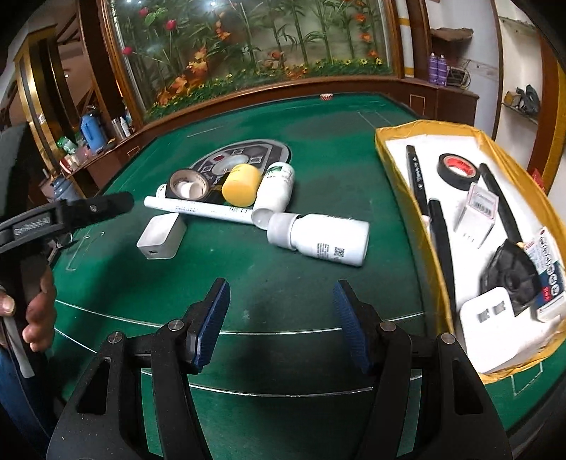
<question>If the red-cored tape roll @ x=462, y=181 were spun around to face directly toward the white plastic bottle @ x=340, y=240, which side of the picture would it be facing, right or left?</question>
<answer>left</answer>
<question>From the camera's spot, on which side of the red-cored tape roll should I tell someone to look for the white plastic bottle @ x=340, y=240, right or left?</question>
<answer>left</answer>
